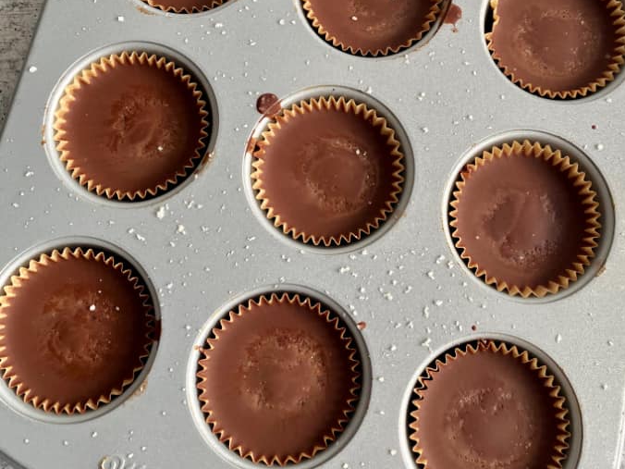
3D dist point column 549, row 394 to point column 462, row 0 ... 161 mm
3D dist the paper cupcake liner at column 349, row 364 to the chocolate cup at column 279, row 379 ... 27 mm
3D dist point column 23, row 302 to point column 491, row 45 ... 215 mm
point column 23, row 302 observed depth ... 436 mm
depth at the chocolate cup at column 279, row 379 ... 431 mm
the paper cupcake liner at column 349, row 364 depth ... 433 mm
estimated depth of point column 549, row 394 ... 428 mm
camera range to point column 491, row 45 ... 468 mm
